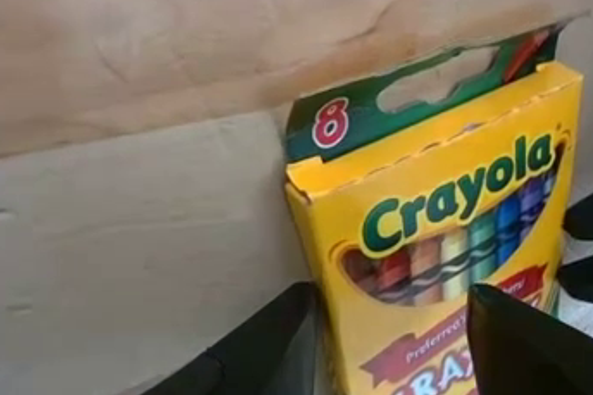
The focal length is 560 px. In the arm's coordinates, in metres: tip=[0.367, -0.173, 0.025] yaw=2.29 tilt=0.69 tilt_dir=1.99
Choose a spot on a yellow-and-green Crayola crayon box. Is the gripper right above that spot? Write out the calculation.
Yellow-and-green Crayola crayon box: pixel (430, 183)
Going straight down, the gripper lands at: (387, 300)
Error right in the image ≈ 0.011 m
Error up in the image ≈ 0.023 m
Image right, in the arm's axes = (cos(yaw), sin(yaw)) = (cos(2.29), sin(2.29)) = (-0.659, 0.752)
Image up, in the arm's axes = (-sin(yaw), cos(yaw)) = (-0.752, -0.659)
Move = error right * image right + error up * image up = 0.011 * (-0.659, 0.752) + 0.023 * (-0.752, -0.659) = (-0.025, -0.007) m
Goal = tip + move = (0.367, -0.173) + (-0.025, -0.007) = (0.342, -0.180) m
Length of the move = sqrt((-0.025)^2 + (-0.007)^2) = 0.026 m
Lined up (within 0.02 m)? 0.026 >= 0.02, so no
